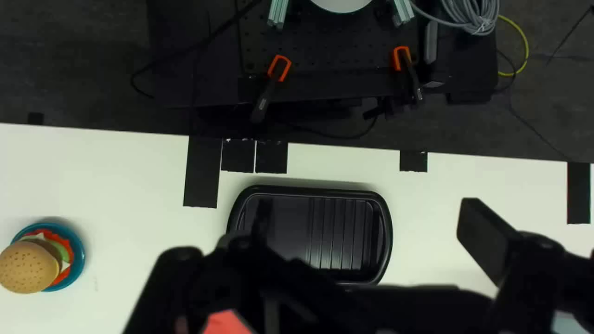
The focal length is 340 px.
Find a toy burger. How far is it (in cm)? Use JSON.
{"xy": [42, 259], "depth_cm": 42.9}
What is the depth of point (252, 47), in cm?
55.7
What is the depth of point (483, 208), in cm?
14.2
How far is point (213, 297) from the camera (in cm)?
11.3
